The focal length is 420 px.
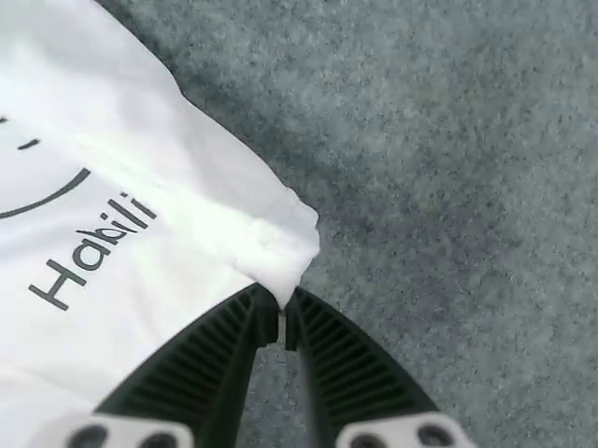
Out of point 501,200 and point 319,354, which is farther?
point 501,200

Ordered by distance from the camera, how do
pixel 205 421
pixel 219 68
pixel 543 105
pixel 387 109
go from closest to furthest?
pixel 205 421 < pixel 219 68 < pixel 387 109 < pixel 543 105

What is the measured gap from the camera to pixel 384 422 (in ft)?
0.25

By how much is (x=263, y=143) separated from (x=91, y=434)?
151mm

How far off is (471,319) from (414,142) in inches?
4.40

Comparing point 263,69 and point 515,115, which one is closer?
point 263,69

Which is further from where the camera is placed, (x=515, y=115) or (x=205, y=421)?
(x=515, y=115)

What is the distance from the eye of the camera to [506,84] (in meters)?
0.23

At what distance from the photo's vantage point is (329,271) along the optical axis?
219 millimetres

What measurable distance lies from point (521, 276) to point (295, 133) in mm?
162

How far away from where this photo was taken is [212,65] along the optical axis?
190mm

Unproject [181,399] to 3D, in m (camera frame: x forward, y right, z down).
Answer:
(0.084, -0.025, 0.035)

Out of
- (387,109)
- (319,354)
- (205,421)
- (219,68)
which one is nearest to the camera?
(205,421)

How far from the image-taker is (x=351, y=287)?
22.5 cm

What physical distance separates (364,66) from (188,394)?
0.570ft

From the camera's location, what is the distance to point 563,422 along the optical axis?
28.3 cm

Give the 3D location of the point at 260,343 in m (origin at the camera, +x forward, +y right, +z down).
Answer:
(0.119, -0.014, 0.034)

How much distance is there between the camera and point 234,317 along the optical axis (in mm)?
113

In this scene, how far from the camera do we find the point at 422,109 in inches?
8.60

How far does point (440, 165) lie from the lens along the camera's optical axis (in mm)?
226

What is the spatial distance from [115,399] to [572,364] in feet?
0.96

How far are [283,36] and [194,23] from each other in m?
0.04

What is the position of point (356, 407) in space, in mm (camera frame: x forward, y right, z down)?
(84, 10, 36)
